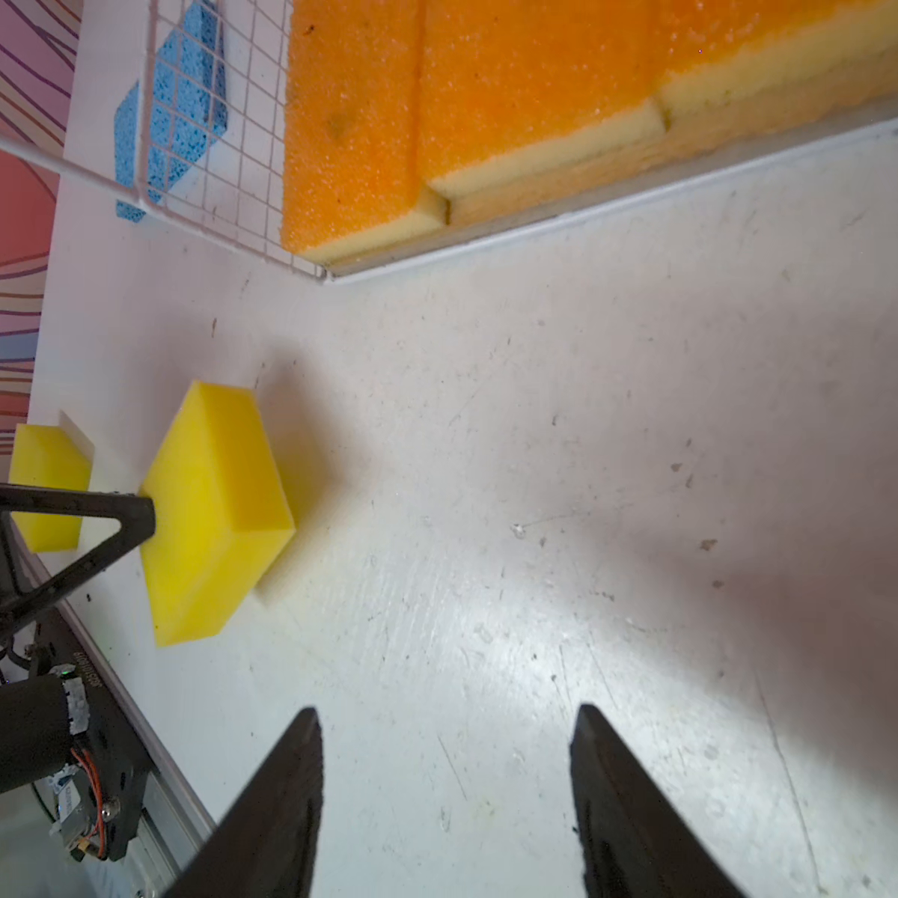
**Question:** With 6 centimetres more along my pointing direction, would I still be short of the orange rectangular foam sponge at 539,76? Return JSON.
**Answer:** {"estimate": true}

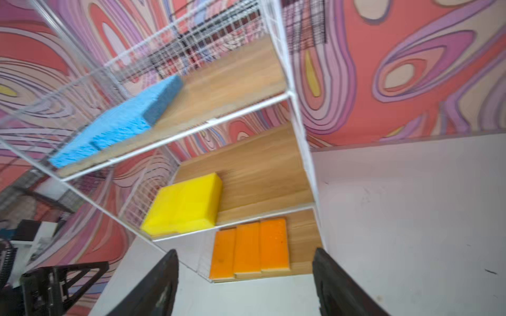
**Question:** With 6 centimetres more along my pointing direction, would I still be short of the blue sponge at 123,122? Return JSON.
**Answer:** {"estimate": true}

